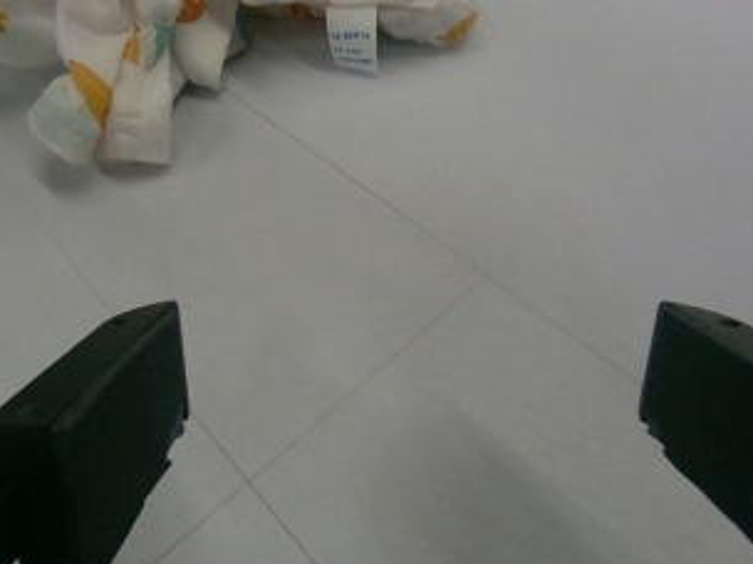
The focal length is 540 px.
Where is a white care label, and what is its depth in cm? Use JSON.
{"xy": [350, 35], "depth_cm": 22.0}
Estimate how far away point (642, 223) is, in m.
0.179
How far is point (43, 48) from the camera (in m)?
0.202
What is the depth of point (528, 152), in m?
0.202
